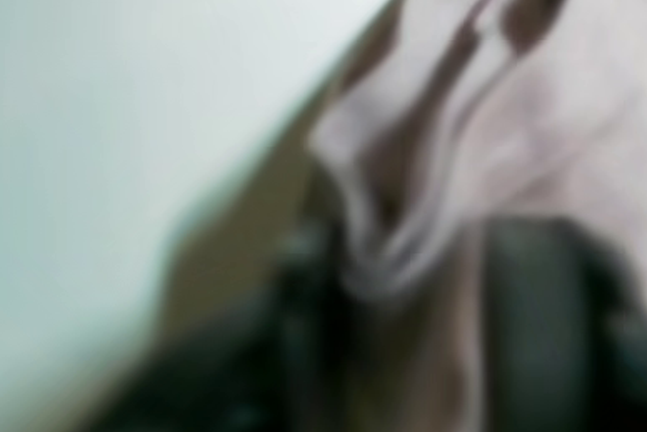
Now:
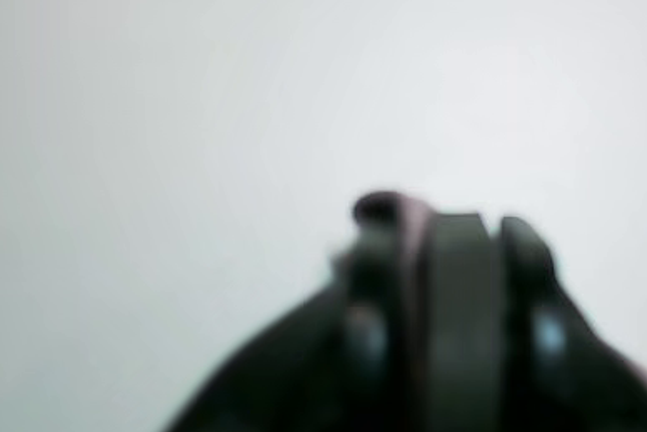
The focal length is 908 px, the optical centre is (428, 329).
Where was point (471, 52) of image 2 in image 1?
out of view
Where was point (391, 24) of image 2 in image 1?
out of view
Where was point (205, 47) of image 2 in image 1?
out of view
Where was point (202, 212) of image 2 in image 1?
out of view
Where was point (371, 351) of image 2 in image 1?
on the gripper
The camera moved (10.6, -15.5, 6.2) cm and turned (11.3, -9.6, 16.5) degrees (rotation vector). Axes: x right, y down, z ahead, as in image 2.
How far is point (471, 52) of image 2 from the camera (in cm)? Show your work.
Match in image 1: out of view, so can't triangulate
Depth ≈ 12.7 cm
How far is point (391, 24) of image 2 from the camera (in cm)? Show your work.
Match in image 1: out of view, so can't triangulate
Depth ≈ 12.7 cm
